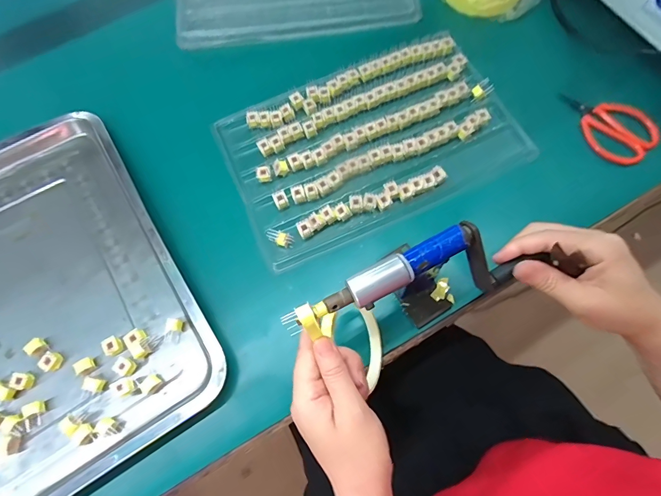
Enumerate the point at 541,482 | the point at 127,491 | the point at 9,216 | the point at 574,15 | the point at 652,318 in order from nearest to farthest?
1. the point at 541,482
2. the point at 652,318
3. the point at 127,491
4. the point at 9,216
5. the point at 574,15

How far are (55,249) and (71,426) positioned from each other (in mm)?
191

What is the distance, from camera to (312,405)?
27.4cm

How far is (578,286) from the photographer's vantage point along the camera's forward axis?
0.30m

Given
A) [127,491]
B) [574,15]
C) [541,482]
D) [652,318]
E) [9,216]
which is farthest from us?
[574,15]

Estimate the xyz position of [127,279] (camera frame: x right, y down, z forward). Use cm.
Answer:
(-21.7, 3.3, 41.0)

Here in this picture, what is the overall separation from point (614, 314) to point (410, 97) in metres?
0.32

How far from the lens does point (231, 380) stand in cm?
39.3

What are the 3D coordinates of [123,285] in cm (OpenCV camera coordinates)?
(-22.0, 4.0, 40.7)

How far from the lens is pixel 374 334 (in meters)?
0.37

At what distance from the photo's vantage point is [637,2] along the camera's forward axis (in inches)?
16.60

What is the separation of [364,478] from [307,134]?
349 mm

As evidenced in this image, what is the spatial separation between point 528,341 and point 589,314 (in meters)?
0.57

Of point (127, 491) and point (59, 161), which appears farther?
point (59, 161)

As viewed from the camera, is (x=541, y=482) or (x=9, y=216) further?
(x=9, y=216)

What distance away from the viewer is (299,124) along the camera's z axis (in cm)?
44.8

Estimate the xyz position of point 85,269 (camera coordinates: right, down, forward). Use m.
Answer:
(-0.265, 0.023, 0.415)

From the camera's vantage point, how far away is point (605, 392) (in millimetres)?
713

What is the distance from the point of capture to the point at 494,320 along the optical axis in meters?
0.83

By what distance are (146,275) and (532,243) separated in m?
0.37

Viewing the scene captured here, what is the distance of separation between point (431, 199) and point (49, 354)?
42.6 cm

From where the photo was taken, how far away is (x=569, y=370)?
29.58 inches

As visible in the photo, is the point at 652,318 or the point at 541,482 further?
the point at 652,318
